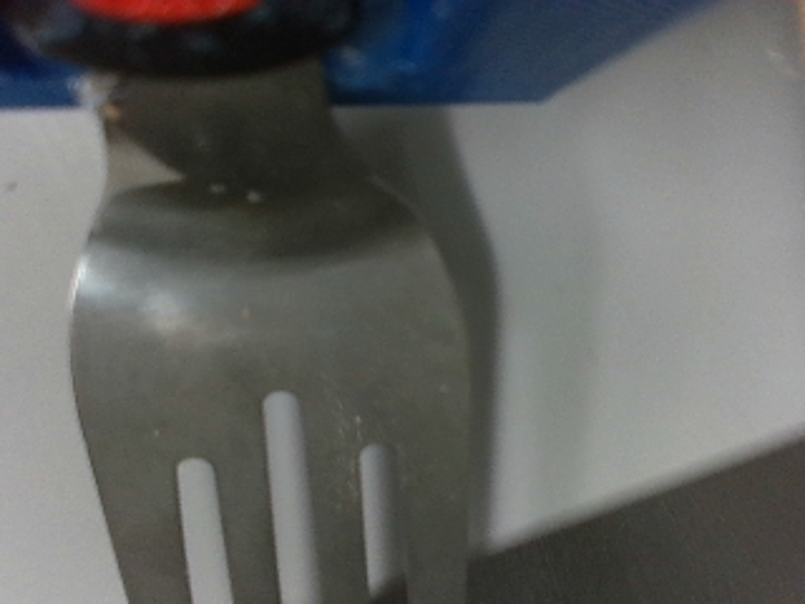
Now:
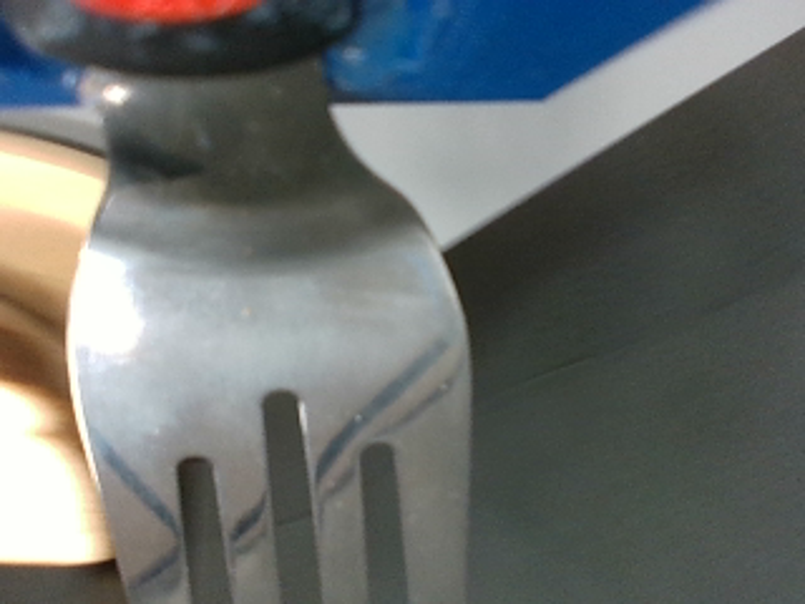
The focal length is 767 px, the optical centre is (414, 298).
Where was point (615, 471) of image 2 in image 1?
out of view
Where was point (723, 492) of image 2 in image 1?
out of view
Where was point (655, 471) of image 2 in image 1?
out of view
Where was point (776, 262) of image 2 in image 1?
out of view
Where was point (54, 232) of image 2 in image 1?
out of view
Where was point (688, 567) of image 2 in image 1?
out of view
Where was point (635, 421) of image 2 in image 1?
out of view
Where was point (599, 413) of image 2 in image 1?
out of view
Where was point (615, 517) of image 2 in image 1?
out of view
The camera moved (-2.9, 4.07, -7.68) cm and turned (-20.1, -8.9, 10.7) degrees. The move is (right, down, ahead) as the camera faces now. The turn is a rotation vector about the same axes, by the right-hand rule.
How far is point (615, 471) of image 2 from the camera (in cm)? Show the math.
Same point in image 1: out of view, so can't triangulate
Estimated depth ≈ 32.9 cm
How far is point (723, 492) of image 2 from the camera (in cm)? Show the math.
Same point in image 1: out of view, so can't triangulate
Estimated depth ≈ 30.6 cm
